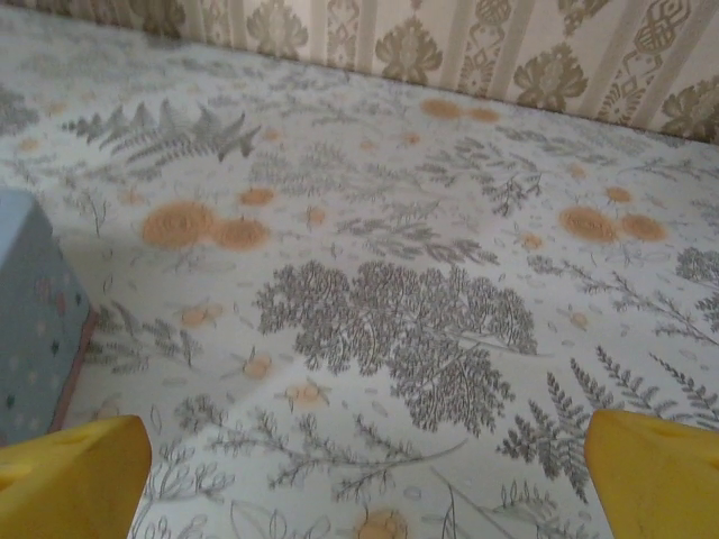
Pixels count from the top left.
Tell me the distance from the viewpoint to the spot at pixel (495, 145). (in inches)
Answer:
That's 14.9 in.
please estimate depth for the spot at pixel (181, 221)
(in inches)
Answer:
Roughly 11.1 in from the viewpoint.
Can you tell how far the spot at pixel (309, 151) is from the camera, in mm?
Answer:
Roughly 351 mm from the viewpoint.
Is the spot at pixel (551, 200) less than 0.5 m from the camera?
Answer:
yes
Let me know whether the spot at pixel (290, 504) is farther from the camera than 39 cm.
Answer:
no
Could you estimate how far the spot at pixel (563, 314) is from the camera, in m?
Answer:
I'd say 0.254 m.
